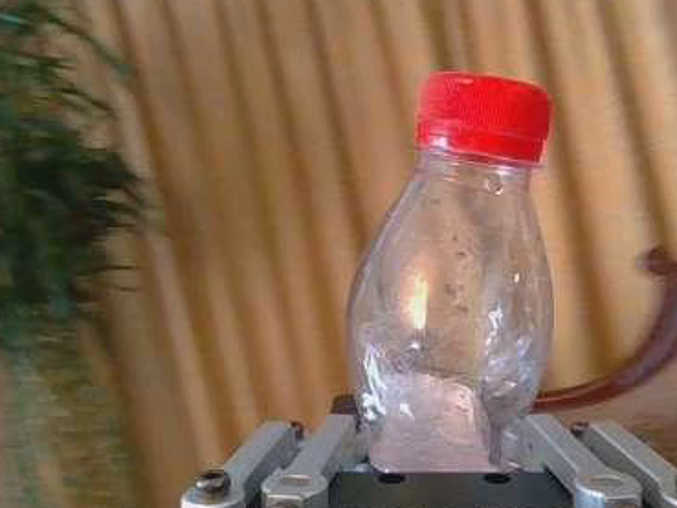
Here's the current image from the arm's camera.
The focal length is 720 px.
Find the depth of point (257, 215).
about 2.44 m
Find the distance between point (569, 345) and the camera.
about 2.04 m
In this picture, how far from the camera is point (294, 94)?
about 2.35 m
